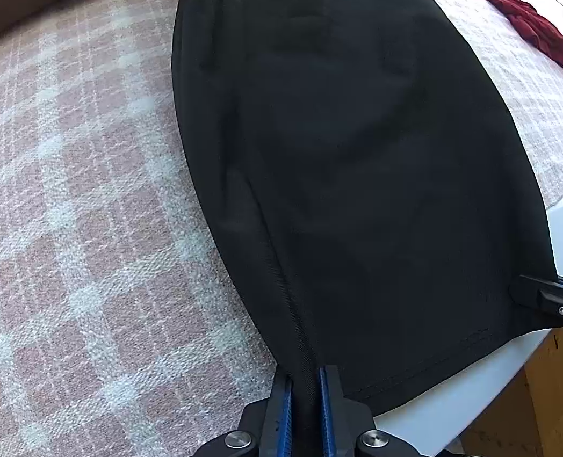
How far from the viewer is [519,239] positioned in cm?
15.6

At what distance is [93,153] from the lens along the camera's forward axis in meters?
0.130

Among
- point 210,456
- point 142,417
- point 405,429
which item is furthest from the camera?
point 405,429

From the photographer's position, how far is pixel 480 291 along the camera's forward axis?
5.97 inches

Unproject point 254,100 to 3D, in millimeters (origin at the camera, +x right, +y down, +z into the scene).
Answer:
(-13, -60, 147)

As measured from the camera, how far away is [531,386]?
2.119 ft

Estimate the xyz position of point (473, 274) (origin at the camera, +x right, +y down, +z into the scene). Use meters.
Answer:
(0.100, 0.021, 0.153)

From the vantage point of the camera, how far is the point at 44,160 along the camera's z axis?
123 millimetres

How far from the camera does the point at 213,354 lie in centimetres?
11.8

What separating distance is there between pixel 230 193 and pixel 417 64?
141 mm

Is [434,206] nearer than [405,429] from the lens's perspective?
No

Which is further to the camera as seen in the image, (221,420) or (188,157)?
(188,157)

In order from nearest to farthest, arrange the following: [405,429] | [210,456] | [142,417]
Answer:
[210,456] → [142,417] → [405,429]

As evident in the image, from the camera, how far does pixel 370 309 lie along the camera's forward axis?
13.4 cm

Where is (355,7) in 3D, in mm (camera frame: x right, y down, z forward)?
(43, -146, 177)

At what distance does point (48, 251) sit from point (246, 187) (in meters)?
0.087

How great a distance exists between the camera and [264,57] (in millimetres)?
156

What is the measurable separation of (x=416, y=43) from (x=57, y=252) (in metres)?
0.224

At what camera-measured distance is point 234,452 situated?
0.213 feet

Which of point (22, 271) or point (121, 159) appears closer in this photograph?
point (22, 271)

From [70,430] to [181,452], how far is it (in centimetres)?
4.7

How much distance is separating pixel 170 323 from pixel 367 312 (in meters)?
0.081

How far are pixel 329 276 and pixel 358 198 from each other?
0.038 meters
